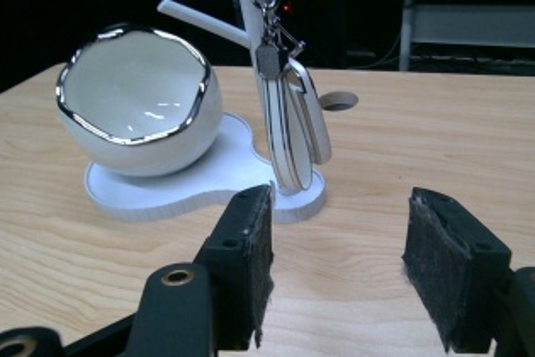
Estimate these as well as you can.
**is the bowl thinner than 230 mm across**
Yes.

